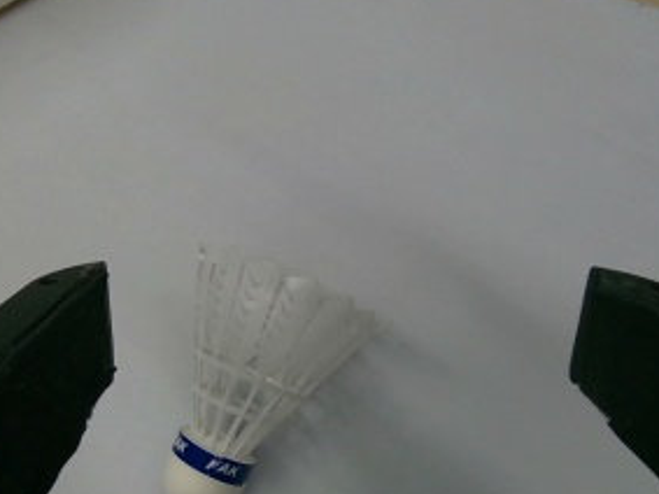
1. From the camera's point of view, is the surface at (571, 120) or the surface at (452, 43) farther away?
A) the surface at (452, 43)
B) the surface at (571, 120)
A)
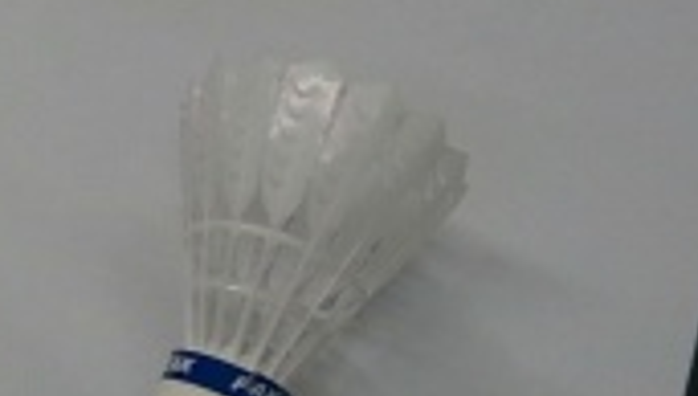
2. From the camera's point of view, is the surface at (189, 153) or the surface at (512, 214) farther away?
A) the surface at (189, 153)
B) the surface at (512, 214)
B)
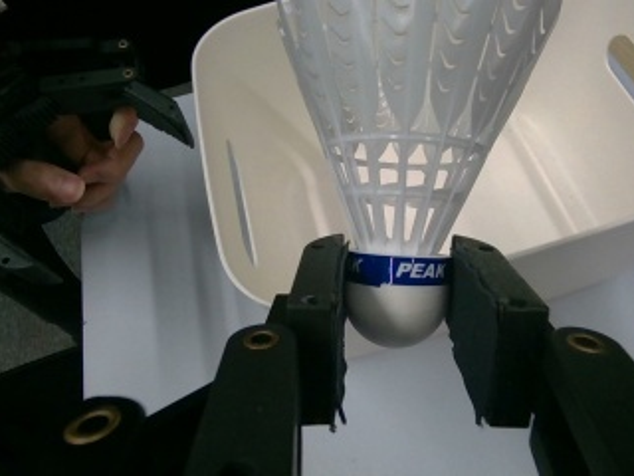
3. From the camera's point of view, is the surface at (129, 133) or the surface at (189, 356) farther away?
A) the surface at (189, 356)
B) the surface at (129, 133)
A)
